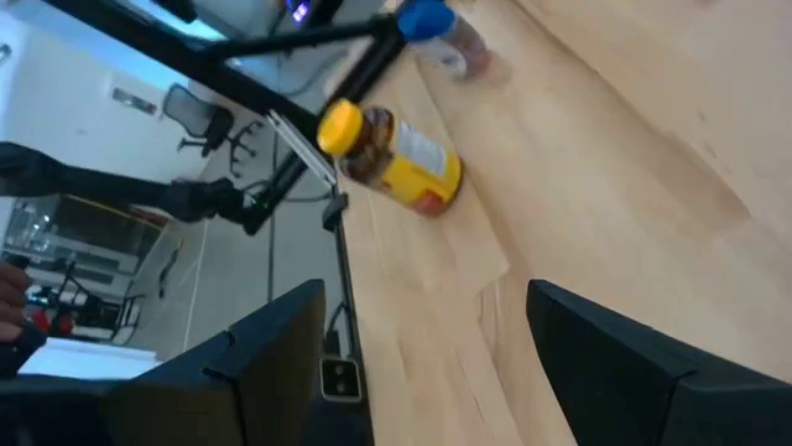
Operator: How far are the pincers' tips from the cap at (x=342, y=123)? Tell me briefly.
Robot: Around 260 millimetres, I'd say.
